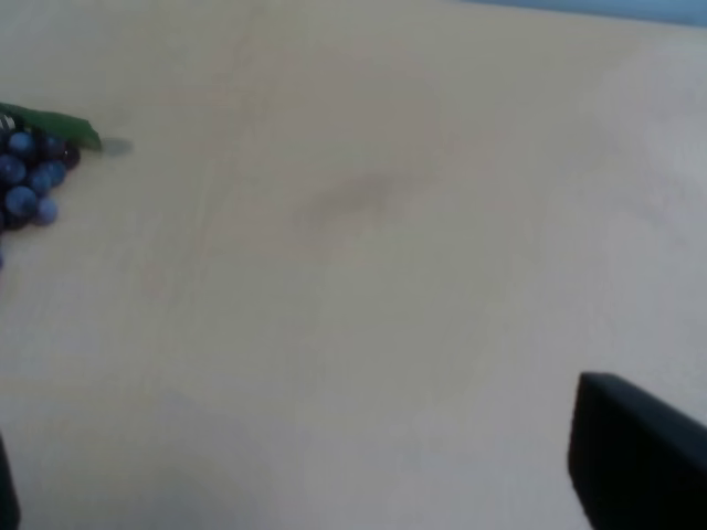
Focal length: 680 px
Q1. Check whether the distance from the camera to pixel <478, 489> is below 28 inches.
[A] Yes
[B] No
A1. A

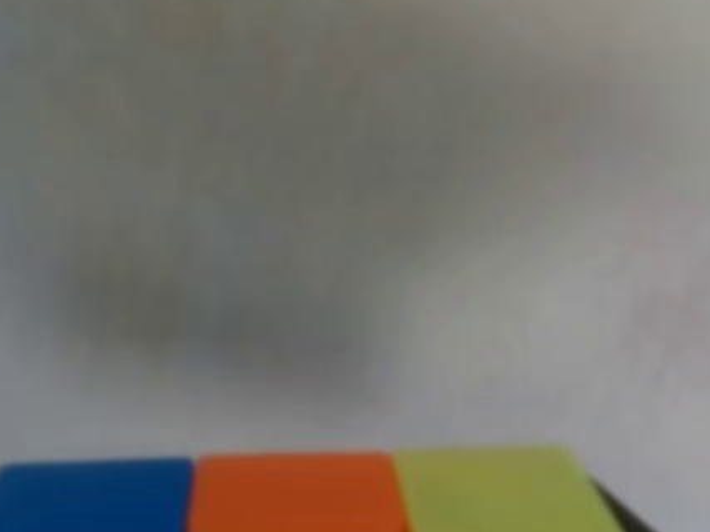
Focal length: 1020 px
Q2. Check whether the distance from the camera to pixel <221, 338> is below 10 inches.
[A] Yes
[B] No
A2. A

